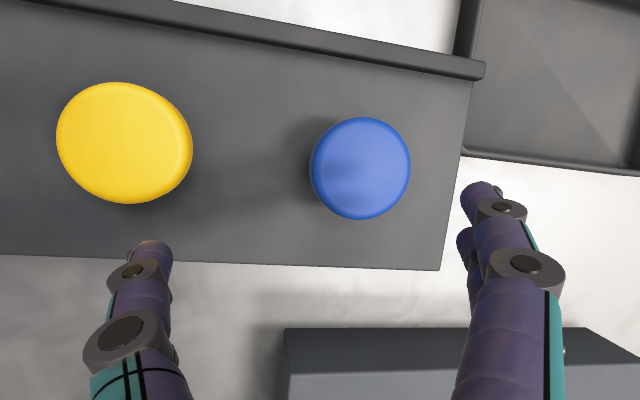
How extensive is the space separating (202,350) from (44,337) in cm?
10.1

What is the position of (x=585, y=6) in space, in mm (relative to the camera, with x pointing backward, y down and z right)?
(-228, -145, 199)

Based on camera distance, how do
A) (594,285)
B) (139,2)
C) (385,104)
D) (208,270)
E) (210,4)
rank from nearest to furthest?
1. (139,2)
2. (385,104)
3. (210,4)
4. (208,270)
5. (594,285)

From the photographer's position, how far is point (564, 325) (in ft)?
0.935

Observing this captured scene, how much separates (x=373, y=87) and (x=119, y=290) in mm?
146

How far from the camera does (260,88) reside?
0.155 m

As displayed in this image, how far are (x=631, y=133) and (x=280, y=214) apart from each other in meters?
0.301

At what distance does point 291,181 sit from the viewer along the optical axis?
0.166 metres

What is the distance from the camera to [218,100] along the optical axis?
152 millimetres

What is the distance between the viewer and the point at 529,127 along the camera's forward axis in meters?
0.237

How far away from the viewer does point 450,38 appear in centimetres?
21.9

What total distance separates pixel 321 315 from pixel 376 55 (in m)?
0.185

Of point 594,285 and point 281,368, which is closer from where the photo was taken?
point 281,368

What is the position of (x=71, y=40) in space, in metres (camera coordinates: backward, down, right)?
(-0.137, -0.072, -0.111)

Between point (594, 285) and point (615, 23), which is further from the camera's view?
point (594, 285)

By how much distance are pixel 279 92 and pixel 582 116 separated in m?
0.247

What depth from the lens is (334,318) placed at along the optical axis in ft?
0.788

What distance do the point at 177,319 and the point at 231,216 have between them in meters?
0.109

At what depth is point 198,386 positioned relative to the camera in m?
0.229

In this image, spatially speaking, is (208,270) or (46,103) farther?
(208,270)

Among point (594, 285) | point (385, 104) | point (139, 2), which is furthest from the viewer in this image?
point (594, 285)

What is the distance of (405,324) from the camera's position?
0.253 metres

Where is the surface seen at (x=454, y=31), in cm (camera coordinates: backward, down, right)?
(-21.9, -12.1, 9.6)
